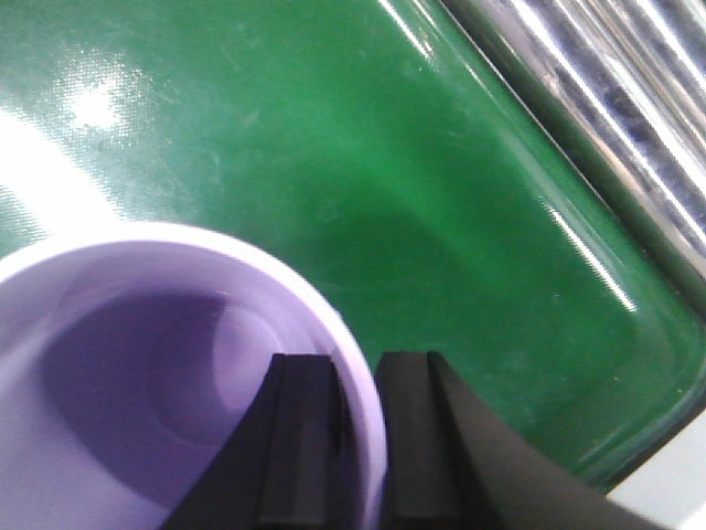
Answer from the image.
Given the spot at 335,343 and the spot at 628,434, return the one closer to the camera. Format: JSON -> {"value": "spot at 335,343"}
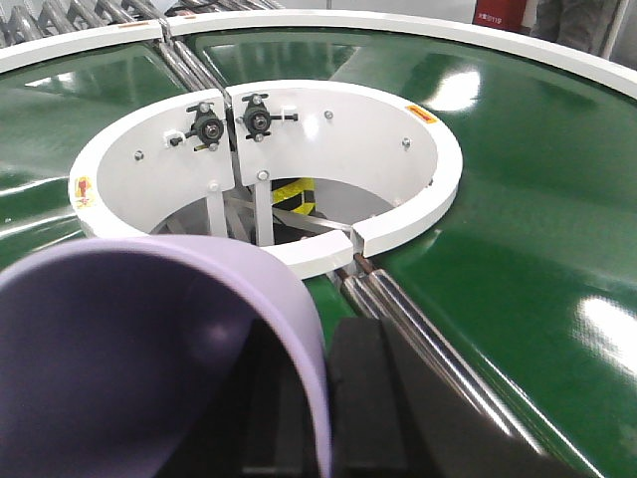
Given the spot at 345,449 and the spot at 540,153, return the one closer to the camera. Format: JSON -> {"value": "spot at 345,449"}
